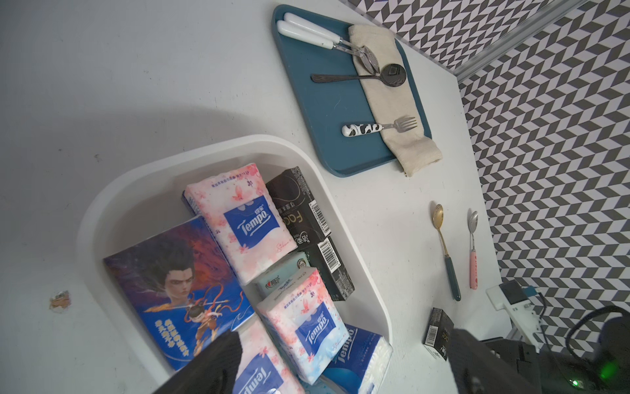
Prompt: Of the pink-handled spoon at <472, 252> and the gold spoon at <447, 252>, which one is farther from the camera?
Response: The pink-handled spoon

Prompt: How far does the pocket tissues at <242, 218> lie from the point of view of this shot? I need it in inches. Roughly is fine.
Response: About 6 in

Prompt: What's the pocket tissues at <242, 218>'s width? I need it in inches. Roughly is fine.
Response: About 2 in

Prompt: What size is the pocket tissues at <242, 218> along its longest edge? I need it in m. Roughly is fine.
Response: About 0.07 m

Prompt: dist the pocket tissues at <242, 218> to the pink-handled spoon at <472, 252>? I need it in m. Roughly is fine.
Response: About 0.54 m

